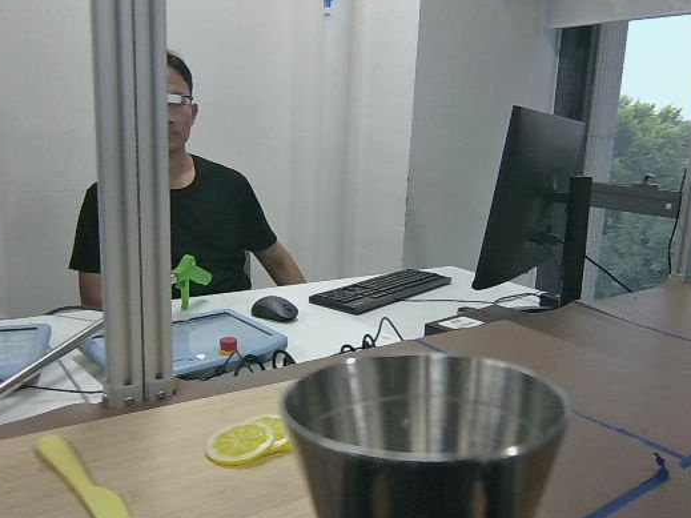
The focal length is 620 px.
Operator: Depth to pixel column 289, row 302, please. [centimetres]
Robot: 132.9 centimetres
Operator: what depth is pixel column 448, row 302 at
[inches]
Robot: 59.2 inches
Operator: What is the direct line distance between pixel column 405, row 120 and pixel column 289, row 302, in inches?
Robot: 55.4 inches
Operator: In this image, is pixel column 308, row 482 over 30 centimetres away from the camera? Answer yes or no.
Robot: No
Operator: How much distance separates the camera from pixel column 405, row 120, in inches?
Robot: 99.2 inches
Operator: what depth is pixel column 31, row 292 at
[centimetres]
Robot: 238.8 centimetres
